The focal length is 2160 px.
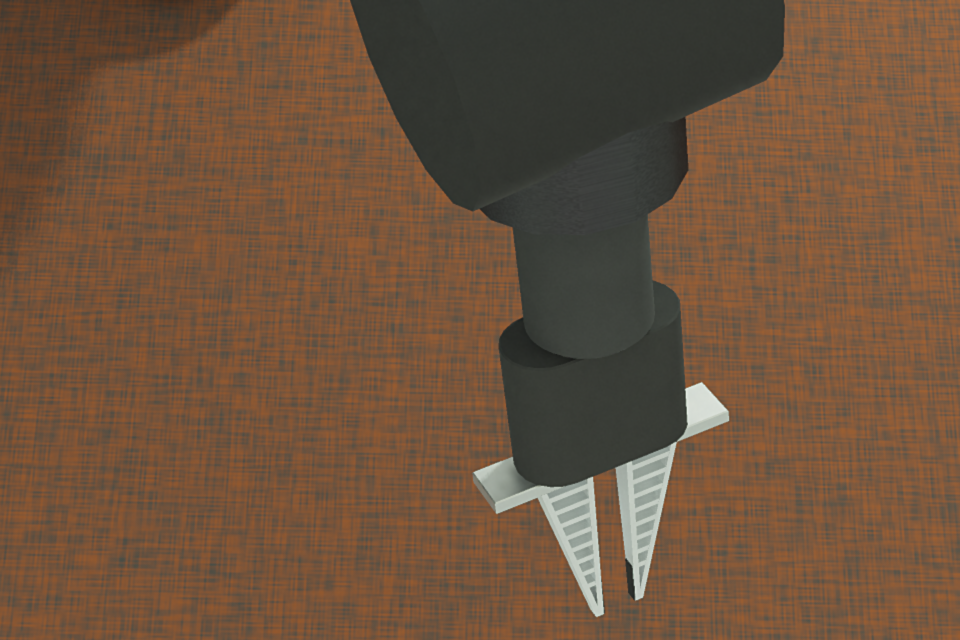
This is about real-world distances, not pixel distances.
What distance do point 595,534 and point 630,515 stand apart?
1.7cm

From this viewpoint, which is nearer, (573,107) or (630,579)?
(573,107)

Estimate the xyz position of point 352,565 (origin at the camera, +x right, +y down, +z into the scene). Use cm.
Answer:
(-6.1, 11.8, 103.6)

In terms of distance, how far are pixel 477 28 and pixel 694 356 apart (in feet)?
1.402

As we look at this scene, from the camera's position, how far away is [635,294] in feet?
2.638

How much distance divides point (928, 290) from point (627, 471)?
0.954 feet

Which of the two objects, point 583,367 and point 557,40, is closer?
point 557,40

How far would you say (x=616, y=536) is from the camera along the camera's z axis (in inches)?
41.14

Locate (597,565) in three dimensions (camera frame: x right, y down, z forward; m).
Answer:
(0.049, 0.103, 0.905)

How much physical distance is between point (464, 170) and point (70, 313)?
419mm

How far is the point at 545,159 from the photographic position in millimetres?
720

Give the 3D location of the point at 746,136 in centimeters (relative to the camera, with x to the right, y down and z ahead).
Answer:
(14.0, -9.7, 113.9)

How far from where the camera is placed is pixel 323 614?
1026mm

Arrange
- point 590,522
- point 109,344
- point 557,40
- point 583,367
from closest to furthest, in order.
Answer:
1. point 557,40
2. point 583,367
3. point 590,522
4. point 109,344

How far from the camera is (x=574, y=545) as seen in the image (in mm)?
893

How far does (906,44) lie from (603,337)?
16.95 inches

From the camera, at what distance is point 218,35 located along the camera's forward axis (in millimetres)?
1159

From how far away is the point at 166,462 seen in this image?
3.467 ft

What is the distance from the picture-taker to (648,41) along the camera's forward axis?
70.6 cm

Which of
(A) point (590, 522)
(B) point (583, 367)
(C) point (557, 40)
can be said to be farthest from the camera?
(A) point (590, 522)

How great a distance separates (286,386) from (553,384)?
0.284 m

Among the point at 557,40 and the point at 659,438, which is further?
the point at 659,438

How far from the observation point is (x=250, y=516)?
1046 mm
